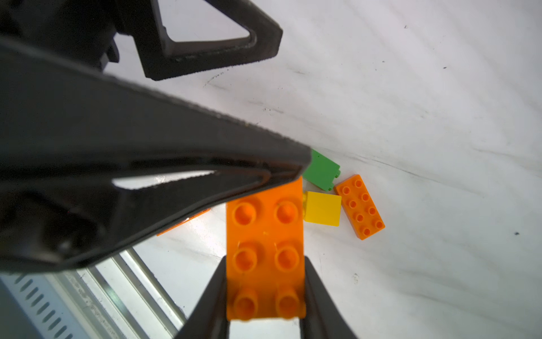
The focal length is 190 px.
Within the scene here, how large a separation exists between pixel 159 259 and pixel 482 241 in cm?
38.4

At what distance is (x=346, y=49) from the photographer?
0.239m

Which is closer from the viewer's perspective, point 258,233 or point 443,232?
point 258,233

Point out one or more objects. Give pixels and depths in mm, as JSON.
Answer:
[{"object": "yellow brick", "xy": [322, 208], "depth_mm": 211}, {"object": "green brick", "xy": [321, 173], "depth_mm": 213}, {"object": "studded orange top brick", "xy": [265, 234], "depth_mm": 77}, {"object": "long orange brick", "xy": [360, 206], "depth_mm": 216}]

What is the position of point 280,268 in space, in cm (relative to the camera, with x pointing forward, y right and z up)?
(7.3, 0.6, -3.8)

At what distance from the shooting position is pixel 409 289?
0.222 m

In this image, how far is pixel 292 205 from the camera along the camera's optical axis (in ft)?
0.253

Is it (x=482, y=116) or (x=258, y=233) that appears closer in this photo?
(x=258, y=233)

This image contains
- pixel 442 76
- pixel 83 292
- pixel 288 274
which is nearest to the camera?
pixel 288 274

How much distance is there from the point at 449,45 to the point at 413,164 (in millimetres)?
152

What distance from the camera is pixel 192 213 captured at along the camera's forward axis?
0.251 ft

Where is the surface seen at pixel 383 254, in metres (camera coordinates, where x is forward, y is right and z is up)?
(0.224, 0.141, -0.102)

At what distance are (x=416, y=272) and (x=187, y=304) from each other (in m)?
0.270

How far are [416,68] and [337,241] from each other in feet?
0.738

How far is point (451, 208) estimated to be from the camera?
229mm

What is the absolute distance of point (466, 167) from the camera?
0.232 metres

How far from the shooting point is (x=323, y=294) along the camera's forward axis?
0.069 m

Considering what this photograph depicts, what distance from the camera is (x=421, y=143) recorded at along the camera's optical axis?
0.766 ft
